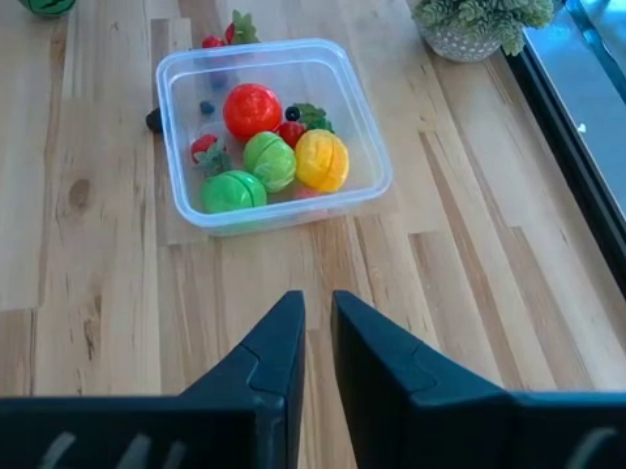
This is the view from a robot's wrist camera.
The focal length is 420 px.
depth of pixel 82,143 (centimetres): 40.3
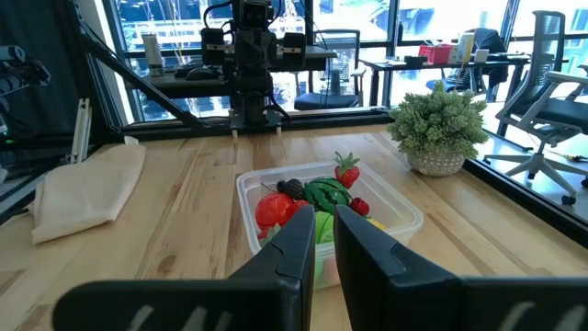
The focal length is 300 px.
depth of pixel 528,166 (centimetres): 247.9
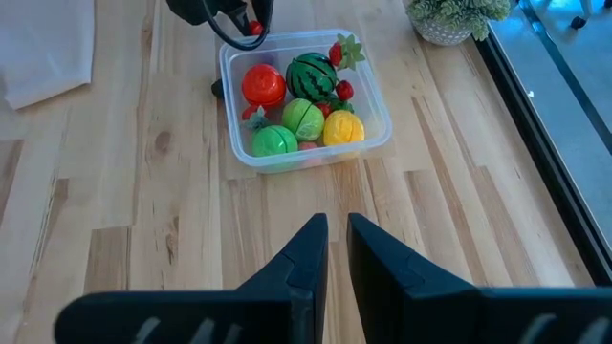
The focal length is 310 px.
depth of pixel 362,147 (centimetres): 35.4
